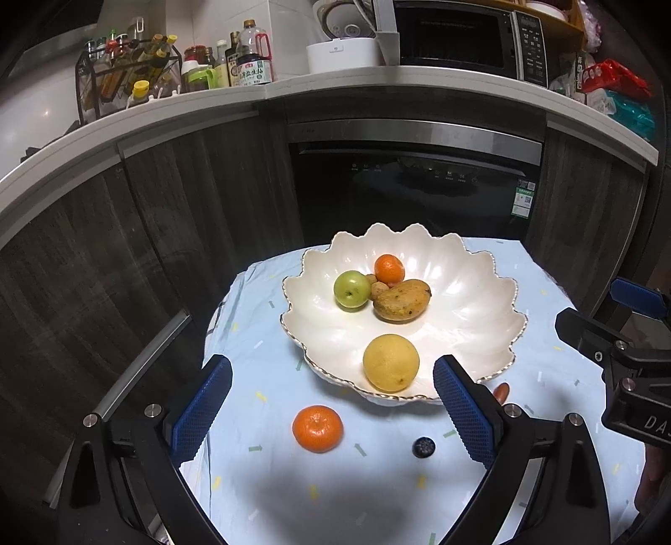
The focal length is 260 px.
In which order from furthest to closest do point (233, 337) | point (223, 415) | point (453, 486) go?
1. point (233, 337)
2. point (223, 415)
3. point (453, 486)

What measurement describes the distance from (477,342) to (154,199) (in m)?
0.522

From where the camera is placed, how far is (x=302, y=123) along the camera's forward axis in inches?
20.43

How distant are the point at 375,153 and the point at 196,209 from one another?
39.2 cm

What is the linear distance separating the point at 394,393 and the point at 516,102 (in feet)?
1.778

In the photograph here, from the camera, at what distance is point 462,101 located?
355mm

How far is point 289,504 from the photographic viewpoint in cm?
16.4

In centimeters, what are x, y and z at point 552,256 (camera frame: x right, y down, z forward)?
(52.7, -7.0, 44.9)

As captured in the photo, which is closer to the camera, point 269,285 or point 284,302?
point 284,302

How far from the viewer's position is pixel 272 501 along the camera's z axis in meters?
0.166

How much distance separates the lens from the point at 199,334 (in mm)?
505

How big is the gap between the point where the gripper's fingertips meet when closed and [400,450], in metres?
0.154

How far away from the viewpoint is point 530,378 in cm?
22.6

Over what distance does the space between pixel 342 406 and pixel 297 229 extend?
577 mm

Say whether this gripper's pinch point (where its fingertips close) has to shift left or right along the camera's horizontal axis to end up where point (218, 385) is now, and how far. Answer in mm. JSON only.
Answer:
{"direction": "left", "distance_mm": 45}

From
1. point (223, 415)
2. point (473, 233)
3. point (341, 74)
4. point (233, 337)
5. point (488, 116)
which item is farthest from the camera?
point (473, 233)

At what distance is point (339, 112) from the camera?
0.475 meters

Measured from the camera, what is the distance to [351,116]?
47.2 cm

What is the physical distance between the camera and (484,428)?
6.1 centimetres

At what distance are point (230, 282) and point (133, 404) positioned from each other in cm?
35.6

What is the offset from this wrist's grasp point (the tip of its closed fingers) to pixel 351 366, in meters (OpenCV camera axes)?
(0.021, 0.052, 0.137)

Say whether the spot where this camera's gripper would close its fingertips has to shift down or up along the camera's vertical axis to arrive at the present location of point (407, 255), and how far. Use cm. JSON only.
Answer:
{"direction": "up", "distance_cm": 8.1}

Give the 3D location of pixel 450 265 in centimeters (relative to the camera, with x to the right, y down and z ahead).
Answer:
(17.4, -3.0, 35.3)

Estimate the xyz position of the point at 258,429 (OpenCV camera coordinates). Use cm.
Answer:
(-7.4, 14.6, 22.6)

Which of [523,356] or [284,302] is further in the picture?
[284,302]

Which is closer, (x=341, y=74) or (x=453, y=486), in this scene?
(x=453, y=486)

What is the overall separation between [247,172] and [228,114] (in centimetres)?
14.9
